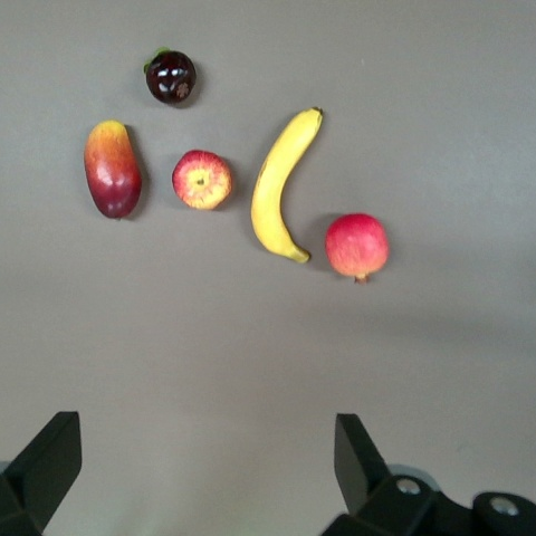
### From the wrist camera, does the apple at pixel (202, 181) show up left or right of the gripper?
left

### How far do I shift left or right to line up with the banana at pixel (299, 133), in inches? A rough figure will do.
right by 3 inches

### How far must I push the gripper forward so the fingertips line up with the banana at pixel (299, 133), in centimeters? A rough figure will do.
38 centimeters

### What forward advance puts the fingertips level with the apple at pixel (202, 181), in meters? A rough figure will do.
0.36 meters

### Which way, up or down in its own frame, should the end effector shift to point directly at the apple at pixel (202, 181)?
up

